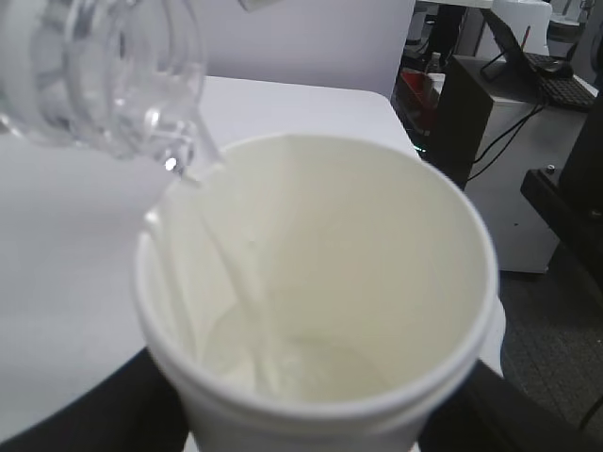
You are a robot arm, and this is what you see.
**What depth does the camera see the cup at <377, 255> at, in millimetres? A rough figure will do. Digits only.**
128

**Any idea how far the spot at <512, 395> is from the cup at <377, 255>, in millimetres? A rough figure will do. Digits only.**
52

**I'd like to know the distance between the spot at <152, 434> and the spot at <3, 420>. Give it in millimetres. A rough figure will do. Digits only.**
182

**Say the depth of the spot at <585, 340>. Give it in millimetres. A rough figure will do. Digits only.**
1251

**distance camera the spot at <7, 381>
Give it in millimetres. A rough figure will do. Digits only.**
232

